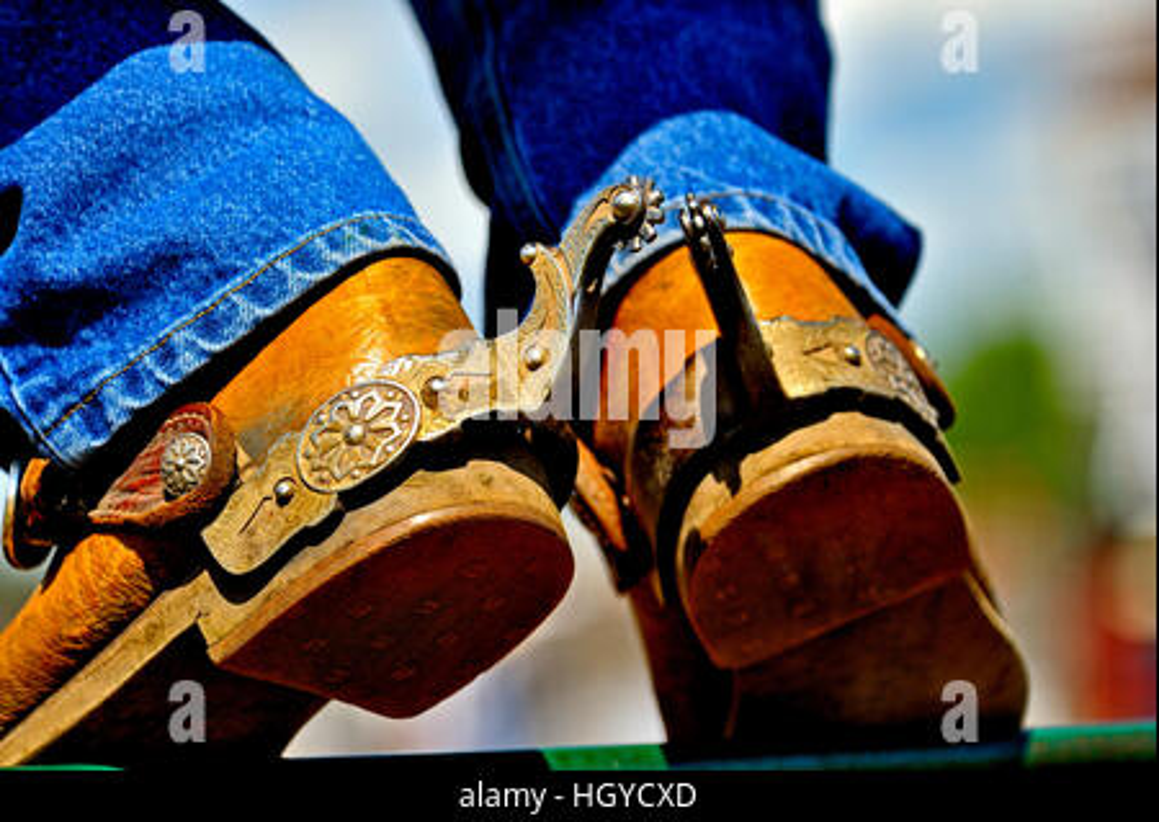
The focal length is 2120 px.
Query: longest dimension the decorative silver conchos @ (356, 434)
(A) 1.5 inches
(B) 1.0 inches
Result: A
Query: Which one's nearer, the decorative silver conchos @ (356, 434) or the rolled denim cuff @ (768, 202)?
(A) the decorative silver conchos
(B) the rolled denim cuff
Result: A
